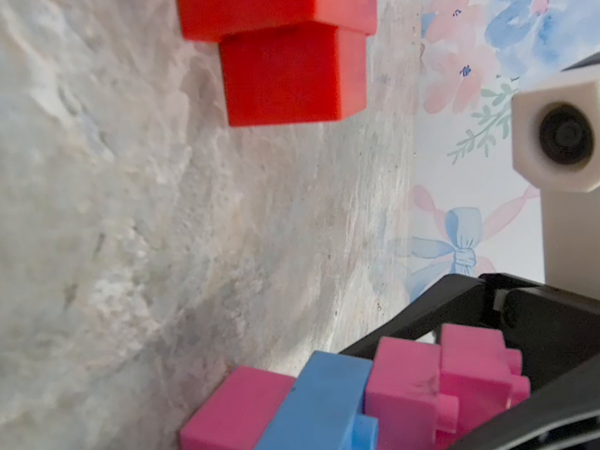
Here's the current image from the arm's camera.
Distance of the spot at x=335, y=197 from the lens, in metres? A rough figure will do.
0.21 metres

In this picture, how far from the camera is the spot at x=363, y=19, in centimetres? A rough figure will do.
12 centimetres

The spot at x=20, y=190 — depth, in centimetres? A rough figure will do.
6 centimetres

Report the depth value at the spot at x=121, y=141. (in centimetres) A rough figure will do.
8 centimetres

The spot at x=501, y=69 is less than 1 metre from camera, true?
yep

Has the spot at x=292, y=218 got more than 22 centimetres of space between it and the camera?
nope

